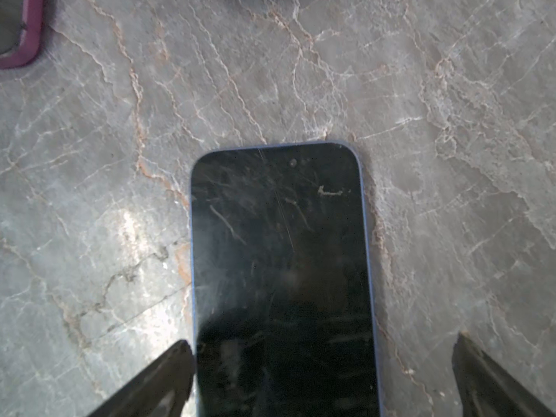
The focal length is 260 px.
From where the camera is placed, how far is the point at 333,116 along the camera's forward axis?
0.118 meters

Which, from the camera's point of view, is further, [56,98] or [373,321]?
[56,98]

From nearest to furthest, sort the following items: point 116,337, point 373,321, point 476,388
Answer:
point 476,388
point 373,321
point 116,337

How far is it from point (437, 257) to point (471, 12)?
4.49 inches

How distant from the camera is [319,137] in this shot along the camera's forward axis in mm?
118

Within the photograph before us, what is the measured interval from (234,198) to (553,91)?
0.157 m

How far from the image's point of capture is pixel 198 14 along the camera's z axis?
0.132m

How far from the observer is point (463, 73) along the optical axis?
0.111m

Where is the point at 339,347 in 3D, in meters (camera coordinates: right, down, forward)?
(0.025, 0.051, 0.100)

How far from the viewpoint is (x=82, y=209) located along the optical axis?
5.10 inches

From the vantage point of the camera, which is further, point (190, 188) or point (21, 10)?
point (21, 10)

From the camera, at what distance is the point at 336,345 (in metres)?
0.100

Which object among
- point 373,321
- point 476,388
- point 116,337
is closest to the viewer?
point 476,388

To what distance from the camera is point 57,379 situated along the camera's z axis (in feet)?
0.404

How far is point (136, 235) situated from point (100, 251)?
0.63 inches

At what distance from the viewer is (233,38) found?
0.422ft

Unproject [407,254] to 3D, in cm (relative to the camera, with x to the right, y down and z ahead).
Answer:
(5.8, 1.9, 10.7)

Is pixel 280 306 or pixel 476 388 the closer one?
pixel 476 388

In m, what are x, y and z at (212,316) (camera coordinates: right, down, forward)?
(-0.025, 0.040, 0.109)

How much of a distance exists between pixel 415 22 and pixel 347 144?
0.220ft

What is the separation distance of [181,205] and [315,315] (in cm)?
7.3

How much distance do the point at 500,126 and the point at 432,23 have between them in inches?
2.26

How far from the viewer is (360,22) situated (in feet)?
0.397
